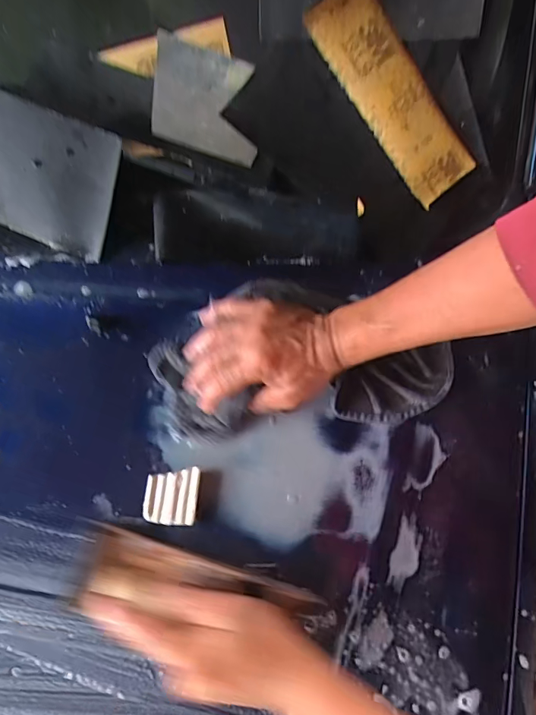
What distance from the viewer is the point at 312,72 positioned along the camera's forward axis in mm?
513

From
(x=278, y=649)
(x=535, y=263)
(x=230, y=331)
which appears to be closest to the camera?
(x=535, y=263)

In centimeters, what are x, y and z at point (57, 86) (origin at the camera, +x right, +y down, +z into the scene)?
(-24.1, -31.1, 50.2)

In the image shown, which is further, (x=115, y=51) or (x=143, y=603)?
(x=115, y=51)

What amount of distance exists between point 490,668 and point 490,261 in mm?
431

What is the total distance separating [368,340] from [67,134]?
39.8 cm

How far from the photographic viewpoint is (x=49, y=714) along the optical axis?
0.423 meters

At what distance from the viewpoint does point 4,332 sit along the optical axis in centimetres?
48.1

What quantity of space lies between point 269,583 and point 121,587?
0.139 m

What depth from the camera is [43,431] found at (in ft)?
1.501

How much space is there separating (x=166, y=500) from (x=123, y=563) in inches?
2.76

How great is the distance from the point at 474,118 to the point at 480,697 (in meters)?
0.643

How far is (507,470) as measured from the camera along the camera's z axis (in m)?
0.490

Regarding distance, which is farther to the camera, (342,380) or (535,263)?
(342,380)

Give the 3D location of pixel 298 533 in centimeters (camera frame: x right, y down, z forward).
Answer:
(3.1, 18.0, 44.8)

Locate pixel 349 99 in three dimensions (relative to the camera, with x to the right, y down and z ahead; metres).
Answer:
(0.095, -0.300, 0.508)

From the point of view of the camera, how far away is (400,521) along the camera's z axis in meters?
0.459

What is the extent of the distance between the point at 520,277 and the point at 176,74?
1.383 feet

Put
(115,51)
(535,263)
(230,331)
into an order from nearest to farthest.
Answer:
(535,263), (230,331), (115,51)

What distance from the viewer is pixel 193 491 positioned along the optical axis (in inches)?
17.38

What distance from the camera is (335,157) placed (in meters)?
0.510

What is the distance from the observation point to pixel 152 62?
49.0 cm
